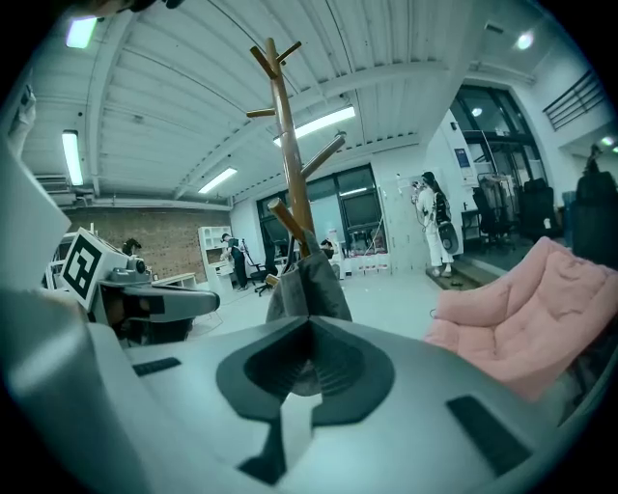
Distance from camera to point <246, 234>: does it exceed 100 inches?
yep
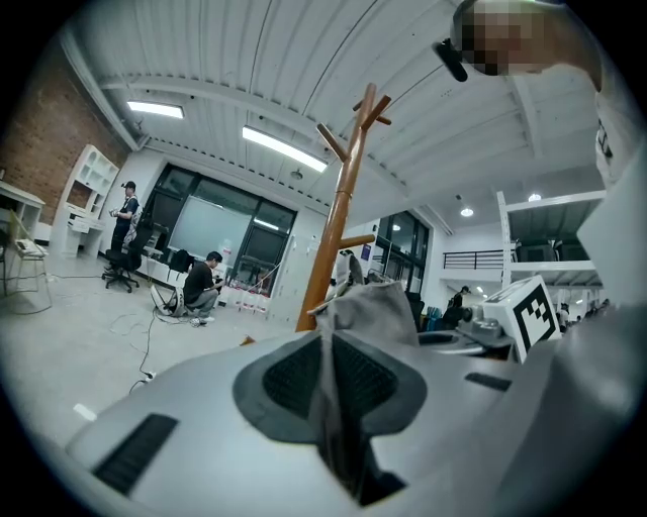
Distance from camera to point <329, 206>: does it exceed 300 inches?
nope
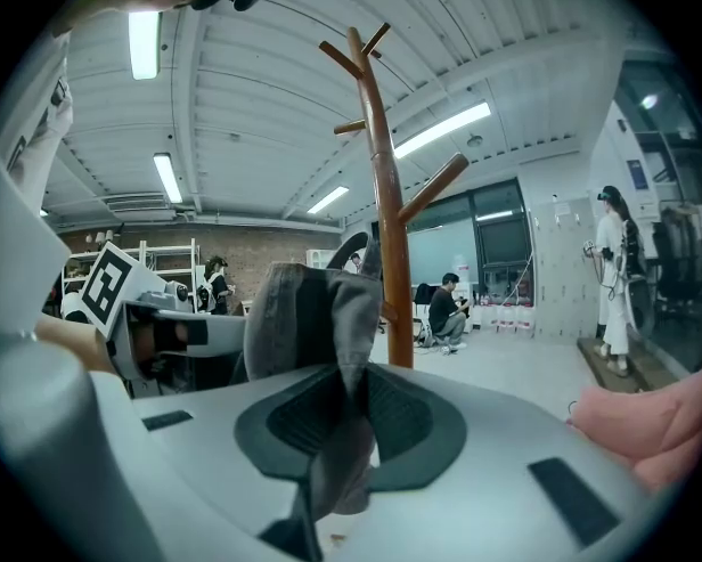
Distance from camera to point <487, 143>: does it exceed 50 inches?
yep
